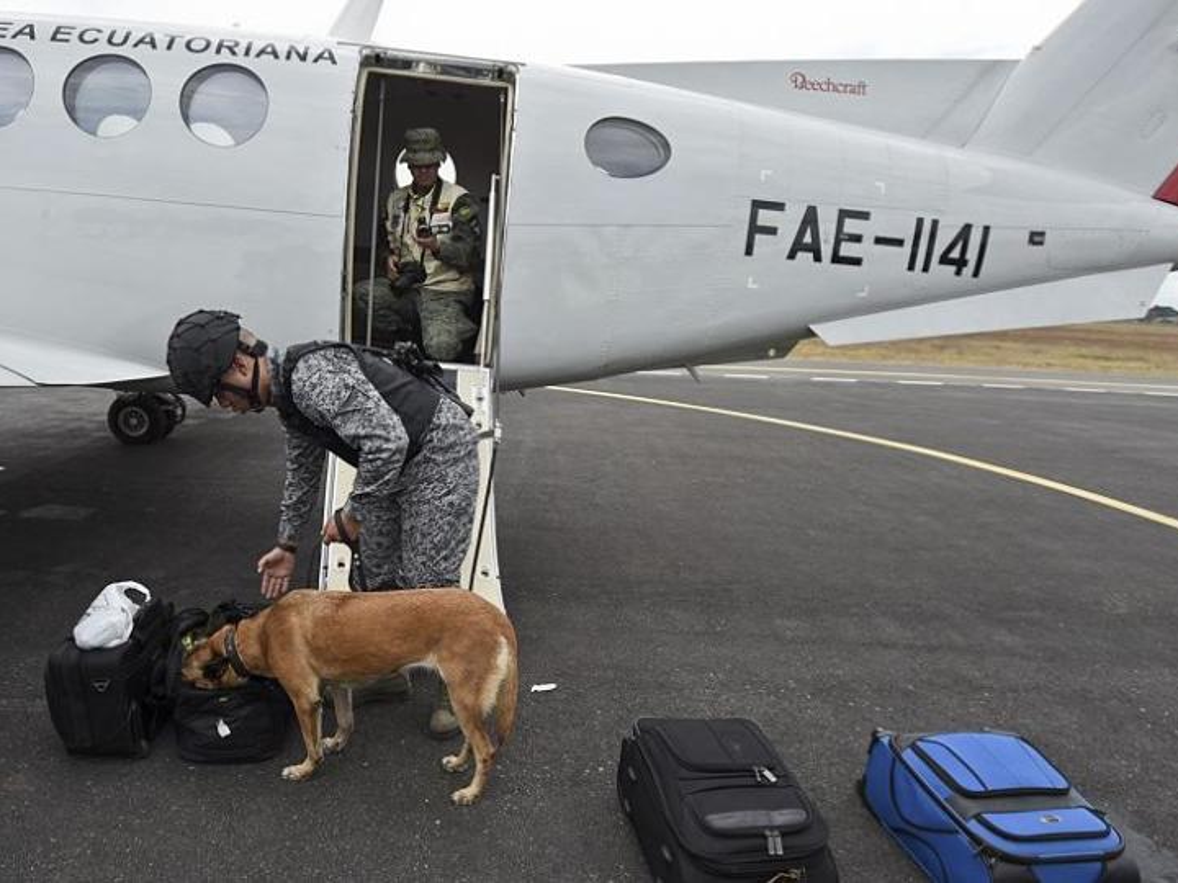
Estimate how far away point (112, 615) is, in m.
3.318
